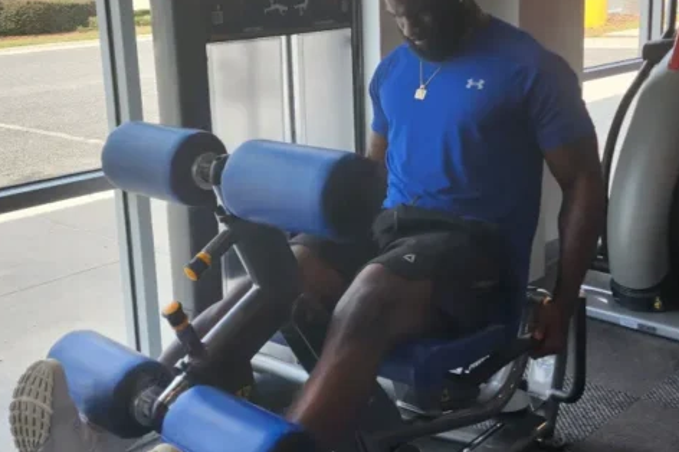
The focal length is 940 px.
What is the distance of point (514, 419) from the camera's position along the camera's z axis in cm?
249

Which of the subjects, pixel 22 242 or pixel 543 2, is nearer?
pixel 543 2

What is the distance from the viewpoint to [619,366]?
304 centimetres

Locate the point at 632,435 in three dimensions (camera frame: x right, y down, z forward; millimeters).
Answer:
(822, 588, 2576)

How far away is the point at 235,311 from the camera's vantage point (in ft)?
5.73

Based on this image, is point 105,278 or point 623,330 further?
point 105,278

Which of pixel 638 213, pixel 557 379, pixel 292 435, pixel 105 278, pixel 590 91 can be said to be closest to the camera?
pixel 292 435

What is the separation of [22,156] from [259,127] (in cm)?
161

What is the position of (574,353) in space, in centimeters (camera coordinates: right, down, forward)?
(60, 33, 236)

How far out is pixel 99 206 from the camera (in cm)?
544

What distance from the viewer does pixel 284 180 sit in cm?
149

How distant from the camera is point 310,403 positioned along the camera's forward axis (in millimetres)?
1653

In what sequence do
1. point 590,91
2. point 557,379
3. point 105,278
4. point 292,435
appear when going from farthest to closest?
point 590,91
point 105,278
point 557,379
point 292,435

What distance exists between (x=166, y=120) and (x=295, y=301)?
31.0 inches

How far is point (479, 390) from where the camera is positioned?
2.30 meters

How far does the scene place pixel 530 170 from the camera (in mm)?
2126

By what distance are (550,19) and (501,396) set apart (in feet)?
5.73

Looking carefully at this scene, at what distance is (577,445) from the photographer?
8.31 ft

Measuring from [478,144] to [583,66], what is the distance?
1.92 m

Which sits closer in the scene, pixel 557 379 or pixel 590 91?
pixel 557 379

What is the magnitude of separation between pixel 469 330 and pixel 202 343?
59 centimetres

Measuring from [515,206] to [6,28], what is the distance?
1453 millimetres

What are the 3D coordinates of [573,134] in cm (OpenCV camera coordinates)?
(51, -20, 203)
